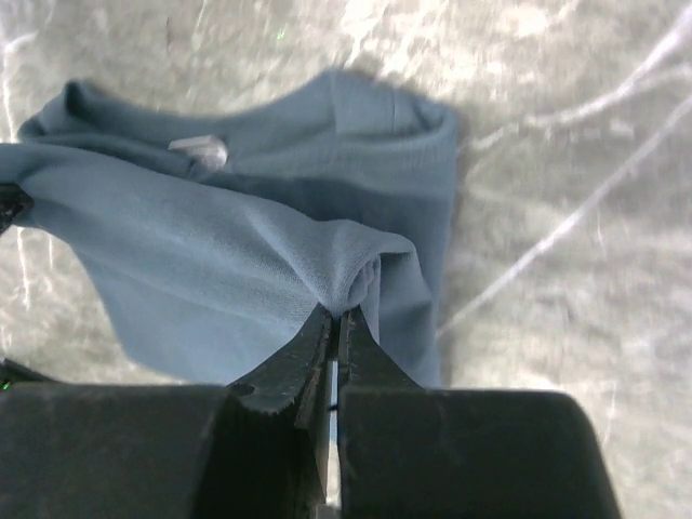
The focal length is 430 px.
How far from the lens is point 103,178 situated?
0.690 feet

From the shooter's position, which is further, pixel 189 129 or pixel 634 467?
pixel 634 467

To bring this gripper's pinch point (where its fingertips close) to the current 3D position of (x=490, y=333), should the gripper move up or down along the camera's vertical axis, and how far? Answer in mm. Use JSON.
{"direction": "down", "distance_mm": 22}

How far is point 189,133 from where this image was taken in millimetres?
219

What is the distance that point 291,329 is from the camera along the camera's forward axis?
0.19 m

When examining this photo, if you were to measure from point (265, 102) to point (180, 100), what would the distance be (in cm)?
4.9

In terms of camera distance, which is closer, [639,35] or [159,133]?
[639,35]

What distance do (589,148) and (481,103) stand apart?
0.04 m

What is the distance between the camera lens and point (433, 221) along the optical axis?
0.20 metres

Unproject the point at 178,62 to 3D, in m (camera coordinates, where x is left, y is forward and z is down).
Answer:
(0.084, 0.202, -0.094)

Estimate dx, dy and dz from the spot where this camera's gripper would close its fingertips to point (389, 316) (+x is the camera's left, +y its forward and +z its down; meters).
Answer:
(-0.022, 0.051, 0.009)

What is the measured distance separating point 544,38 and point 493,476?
0.531 feet

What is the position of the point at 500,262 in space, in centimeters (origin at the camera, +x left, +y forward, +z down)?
(-6.9, 20.3, 0.2)

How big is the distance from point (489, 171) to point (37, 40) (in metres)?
0.24

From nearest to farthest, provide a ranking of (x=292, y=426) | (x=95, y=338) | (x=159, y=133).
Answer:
(x=292, y=426) < (x=159, y=133) < (x=95, y=338)

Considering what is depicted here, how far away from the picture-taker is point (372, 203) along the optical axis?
0.652 feet

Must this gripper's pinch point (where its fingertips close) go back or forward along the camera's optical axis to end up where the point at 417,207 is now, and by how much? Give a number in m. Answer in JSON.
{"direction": "forward", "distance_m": 0.044}

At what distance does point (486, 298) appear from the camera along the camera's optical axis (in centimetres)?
21.7

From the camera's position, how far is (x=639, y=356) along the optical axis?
20.5 cm

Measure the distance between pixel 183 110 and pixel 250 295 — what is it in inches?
4.09

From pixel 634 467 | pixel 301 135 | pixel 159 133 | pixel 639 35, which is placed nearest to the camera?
pixel 639 35

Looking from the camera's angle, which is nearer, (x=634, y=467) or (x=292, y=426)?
(x=292, y=426)

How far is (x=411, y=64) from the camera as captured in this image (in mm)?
168

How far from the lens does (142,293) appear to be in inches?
9.95

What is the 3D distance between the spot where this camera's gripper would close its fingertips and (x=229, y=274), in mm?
67

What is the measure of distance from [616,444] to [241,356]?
0.22 metres

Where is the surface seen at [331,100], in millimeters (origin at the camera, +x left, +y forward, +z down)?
(10, 185, -69)
